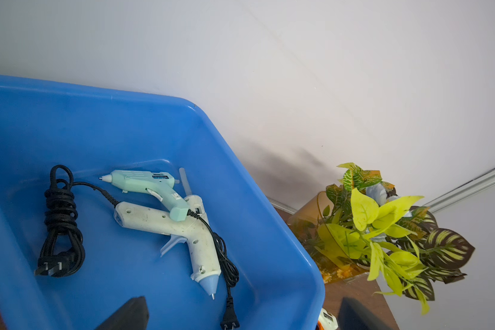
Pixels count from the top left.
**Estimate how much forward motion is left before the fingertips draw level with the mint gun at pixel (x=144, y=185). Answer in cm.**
23.2 cm

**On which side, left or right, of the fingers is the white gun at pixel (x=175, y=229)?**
left

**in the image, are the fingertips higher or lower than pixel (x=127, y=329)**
higher

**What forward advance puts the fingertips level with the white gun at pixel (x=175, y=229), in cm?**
19.4 cm

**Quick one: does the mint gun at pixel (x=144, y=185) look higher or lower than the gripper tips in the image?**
higher

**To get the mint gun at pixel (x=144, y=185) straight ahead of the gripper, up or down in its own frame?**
down

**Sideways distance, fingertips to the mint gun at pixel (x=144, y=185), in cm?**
left by 15.4 cm

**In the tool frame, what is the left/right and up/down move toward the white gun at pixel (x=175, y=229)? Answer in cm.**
left by 10.0 cm and down by 11.2 cm

